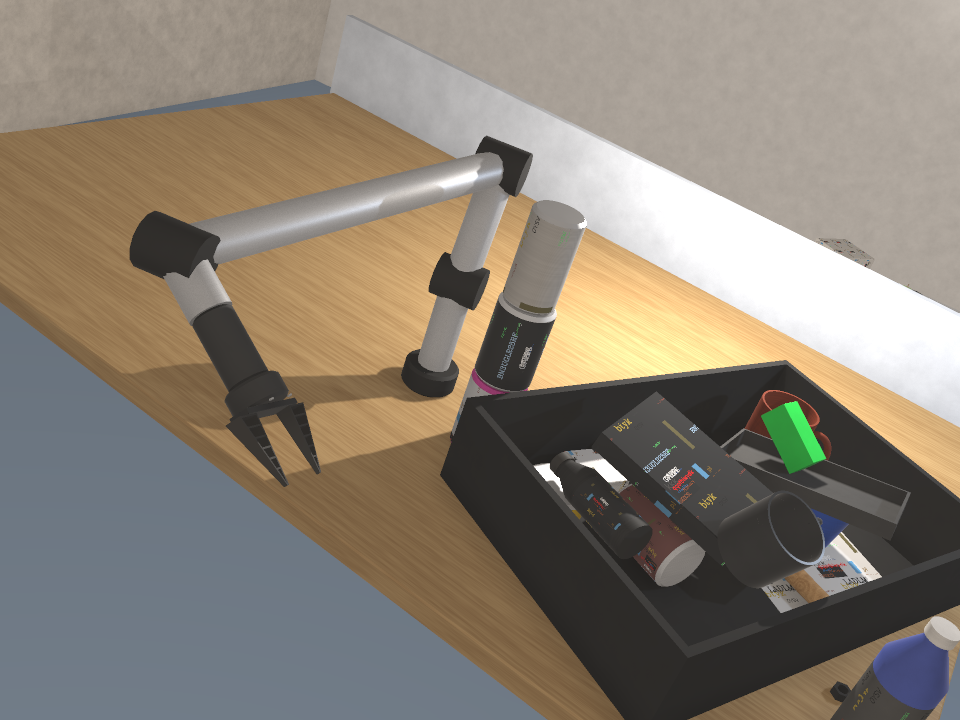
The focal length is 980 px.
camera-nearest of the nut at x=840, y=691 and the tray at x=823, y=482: nut
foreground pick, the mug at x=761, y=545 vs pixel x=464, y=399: mug at x=761, y=545
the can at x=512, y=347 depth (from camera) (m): 1.17
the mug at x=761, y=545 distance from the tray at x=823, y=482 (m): 0.29
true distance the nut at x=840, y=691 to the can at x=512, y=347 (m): 0.54
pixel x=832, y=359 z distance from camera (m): 1.85
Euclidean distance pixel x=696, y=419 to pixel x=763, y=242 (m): 0.57
